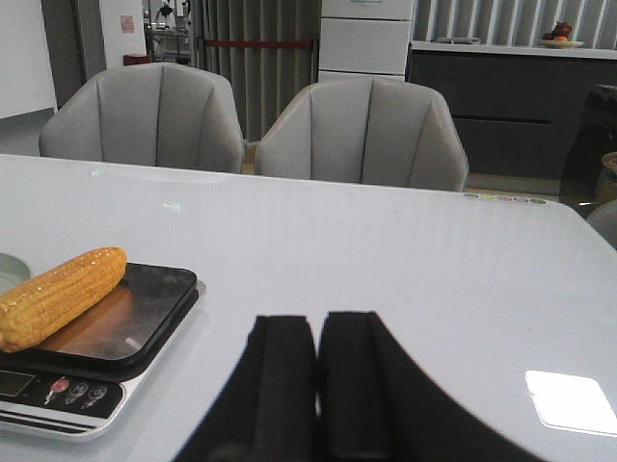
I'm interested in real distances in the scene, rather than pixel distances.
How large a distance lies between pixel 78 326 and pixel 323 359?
1.123ft

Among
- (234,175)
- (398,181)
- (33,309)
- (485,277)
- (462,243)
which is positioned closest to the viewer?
(33,309)

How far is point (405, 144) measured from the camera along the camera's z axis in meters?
1.099

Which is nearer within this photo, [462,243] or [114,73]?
[462,243]

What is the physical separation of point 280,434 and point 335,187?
2.592ft

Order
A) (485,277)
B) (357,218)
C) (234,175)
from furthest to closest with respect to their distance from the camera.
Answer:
(234,175)
(357,218)
(485,277)

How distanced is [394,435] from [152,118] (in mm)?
1242

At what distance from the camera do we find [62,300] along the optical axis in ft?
1.197

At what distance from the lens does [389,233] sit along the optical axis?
0.671 m

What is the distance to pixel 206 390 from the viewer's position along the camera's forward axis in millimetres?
369

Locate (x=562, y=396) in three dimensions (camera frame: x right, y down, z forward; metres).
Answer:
(0.206, 0.141, 0.384)

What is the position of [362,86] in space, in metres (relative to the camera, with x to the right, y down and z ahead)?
(0.139, -0.325, 1.155)

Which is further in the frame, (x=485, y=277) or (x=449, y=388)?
(x=485, y=277)

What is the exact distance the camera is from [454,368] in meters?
0.409

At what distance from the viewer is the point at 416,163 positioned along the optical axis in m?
1.078

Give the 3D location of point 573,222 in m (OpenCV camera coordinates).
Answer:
(0.411, 0.005, 0.736)

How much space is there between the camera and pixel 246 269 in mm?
556

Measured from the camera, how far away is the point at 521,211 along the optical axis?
0.772 meters

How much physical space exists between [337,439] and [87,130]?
1236 mm

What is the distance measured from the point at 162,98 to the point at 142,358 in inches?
38.40

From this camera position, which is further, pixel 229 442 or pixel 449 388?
pixel 449 388

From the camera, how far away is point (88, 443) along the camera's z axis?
12.58 inches

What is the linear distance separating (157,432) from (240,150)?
0.820 meters
